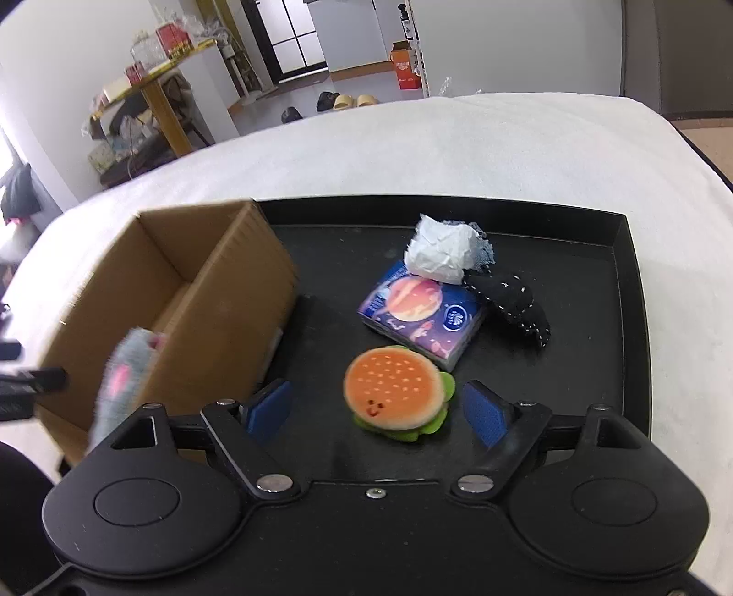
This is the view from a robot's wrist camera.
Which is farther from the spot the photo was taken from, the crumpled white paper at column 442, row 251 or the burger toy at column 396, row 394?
The crumpled white paper is farther.
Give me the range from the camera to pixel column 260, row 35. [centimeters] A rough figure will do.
Its depth is about 227 cm.
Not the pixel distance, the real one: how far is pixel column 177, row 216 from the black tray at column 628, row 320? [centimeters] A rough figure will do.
roughly 35 cm
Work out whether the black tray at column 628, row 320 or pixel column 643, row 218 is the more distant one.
That would be pixel column 643, row 218.
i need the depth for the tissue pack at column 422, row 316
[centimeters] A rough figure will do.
It's 21 cm away.
